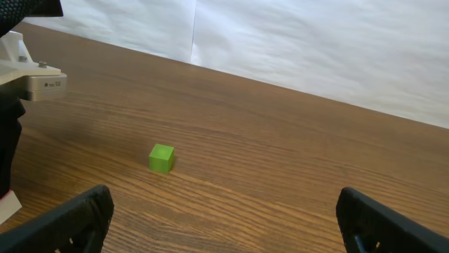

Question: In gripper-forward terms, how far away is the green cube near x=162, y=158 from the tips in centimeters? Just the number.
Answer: 17.6

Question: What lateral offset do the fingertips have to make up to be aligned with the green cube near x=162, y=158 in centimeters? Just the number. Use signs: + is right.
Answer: -8.5

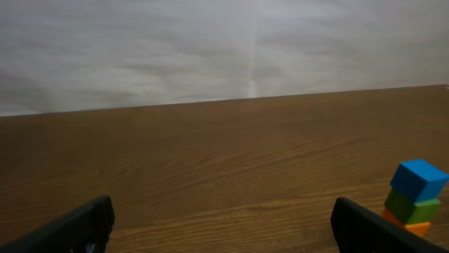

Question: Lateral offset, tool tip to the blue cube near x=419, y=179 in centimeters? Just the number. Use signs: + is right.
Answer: 17.5

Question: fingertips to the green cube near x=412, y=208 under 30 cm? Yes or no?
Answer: yes

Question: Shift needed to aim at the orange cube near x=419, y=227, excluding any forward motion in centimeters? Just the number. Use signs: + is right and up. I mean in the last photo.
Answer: [19.0, -11.3]

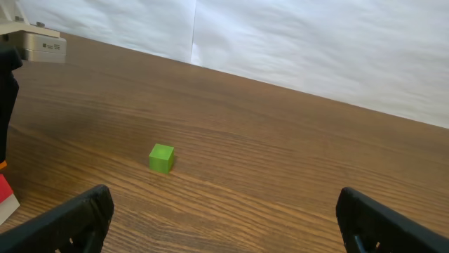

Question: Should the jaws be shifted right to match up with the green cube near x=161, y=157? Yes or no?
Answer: no

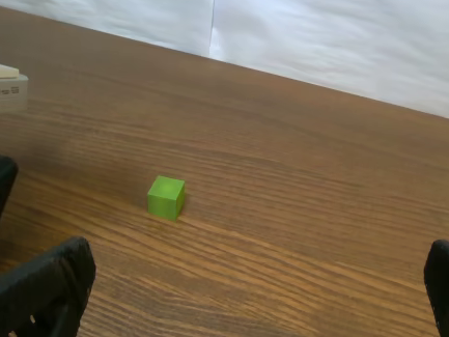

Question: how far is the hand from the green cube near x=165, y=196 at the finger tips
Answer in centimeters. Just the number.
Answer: 22.2

